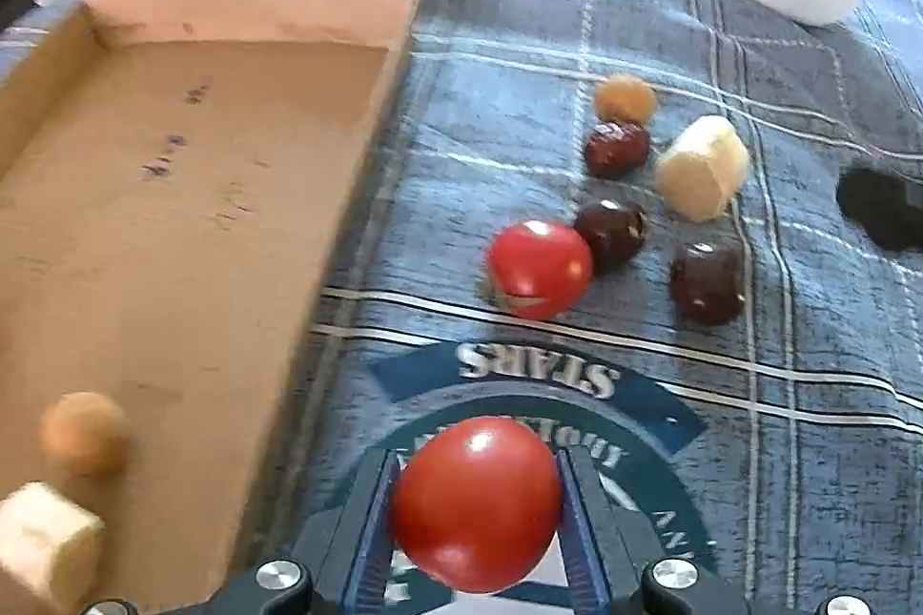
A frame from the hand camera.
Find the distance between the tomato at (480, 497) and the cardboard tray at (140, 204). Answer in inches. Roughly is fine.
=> Just about 7 in.
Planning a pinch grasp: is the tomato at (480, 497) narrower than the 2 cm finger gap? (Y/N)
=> N
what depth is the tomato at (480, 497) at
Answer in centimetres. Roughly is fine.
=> It's roughly 10 cm from the lens.
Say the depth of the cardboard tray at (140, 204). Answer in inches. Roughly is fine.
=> Roughly 8 in from the viewpoint.
